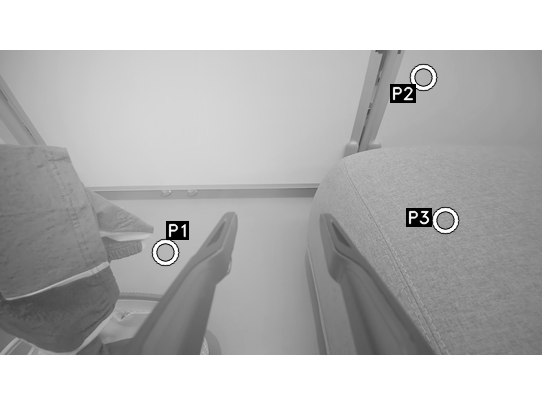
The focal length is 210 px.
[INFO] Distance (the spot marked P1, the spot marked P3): 653 mm
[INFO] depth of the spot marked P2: 514 mm
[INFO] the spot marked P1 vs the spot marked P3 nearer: the spot marked P3
